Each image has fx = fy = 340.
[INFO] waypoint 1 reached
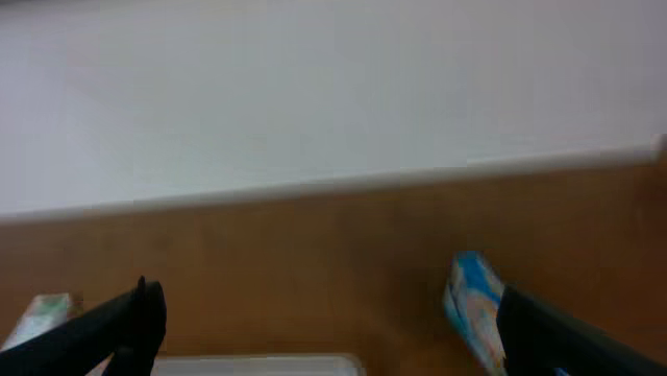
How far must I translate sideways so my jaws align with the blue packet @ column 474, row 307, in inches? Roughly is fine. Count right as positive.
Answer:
+6
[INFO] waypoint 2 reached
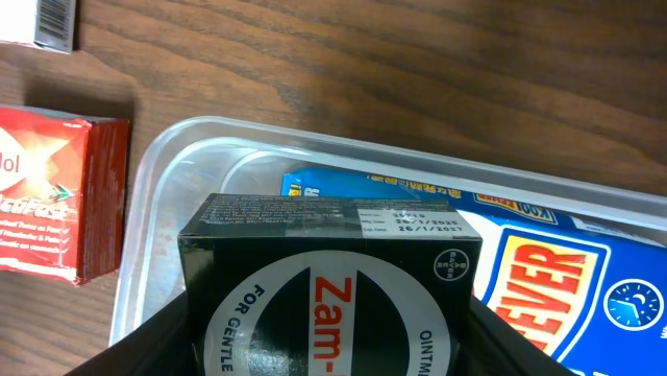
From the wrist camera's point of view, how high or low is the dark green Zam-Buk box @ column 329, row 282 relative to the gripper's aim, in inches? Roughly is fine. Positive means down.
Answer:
-1
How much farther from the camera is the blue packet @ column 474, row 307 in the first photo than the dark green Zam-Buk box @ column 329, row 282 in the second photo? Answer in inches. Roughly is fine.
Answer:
12
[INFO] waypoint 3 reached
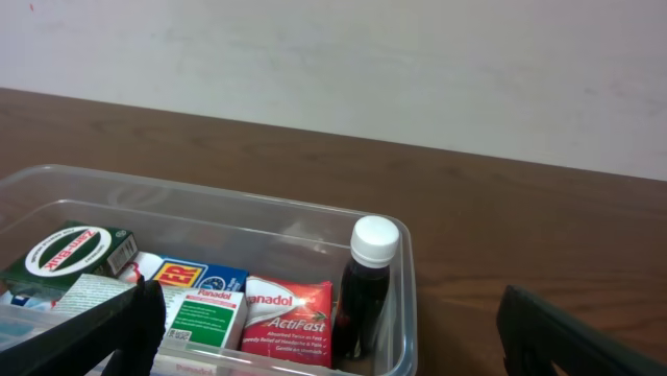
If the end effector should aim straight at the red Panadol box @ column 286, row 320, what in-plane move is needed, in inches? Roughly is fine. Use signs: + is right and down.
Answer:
(-1, +4)
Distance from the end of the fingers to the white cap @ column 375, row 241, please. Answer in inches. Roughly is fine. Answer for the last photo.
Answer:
4
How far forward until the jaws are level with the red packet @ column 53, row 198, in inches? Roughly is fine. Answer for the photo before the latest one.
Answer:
3
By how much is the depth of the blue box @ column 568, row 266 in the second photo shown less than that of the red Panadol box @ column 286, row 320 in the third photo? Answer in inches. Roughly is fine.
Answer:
4
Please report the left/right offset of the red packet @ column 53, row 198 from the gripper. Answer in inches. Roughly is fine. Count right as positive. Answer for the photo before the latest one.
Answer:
-5
